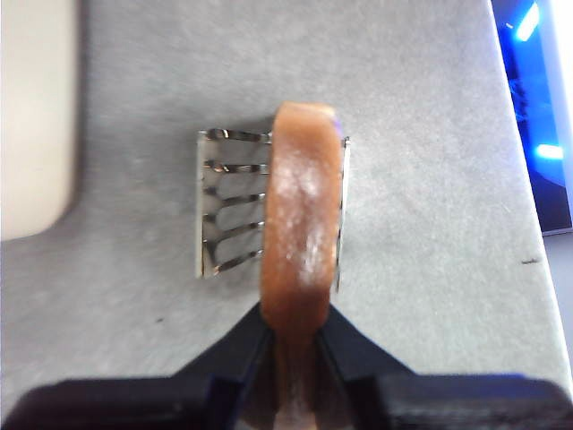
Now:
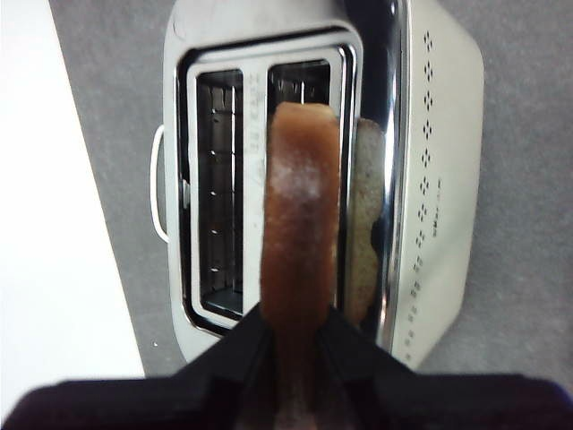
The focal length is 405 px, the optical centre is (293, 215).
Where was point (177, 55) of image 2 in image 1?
out of view
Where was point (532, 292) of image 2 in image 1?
[147, 173]
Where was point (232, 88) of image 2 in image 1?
out of view
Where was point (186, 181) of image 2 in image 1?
out of view
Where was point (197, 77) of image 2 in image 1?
out of view
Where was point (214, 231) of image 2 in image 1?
out of view
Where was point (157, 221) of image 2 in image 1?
out of view
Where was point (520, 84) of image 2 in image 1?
out of view
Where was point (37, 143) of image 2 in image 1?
out of view
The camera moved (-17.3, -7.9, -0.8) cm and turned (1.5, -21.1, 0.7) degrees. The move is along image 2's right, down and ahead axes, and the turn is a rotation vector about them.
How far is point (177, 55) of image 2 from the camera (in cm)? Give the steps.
In image 1: out of view, so can't triangulate
Depth ≈ 23.8 cm
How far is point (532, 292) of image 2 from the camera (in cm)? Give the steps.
In image 1: (147, 173)
Lens distortion: small
Without the rotation = (147, 173) rotated by (-1.5, 21.1, -0.7) degrees = (302, 187)
Disparity in x = 302 - 532 = -230 px
Pixels from centre = 302 - 293 = 9 px
Depth = (focal length × move right - pixels from centre × move ahead) / disparity = (405 × (-17.3) - 9 × (-0.8)) / (-230) = (-7006.5 - (-7.2)) / (-230) = -6999.3 / (-230) = 30.4 cm
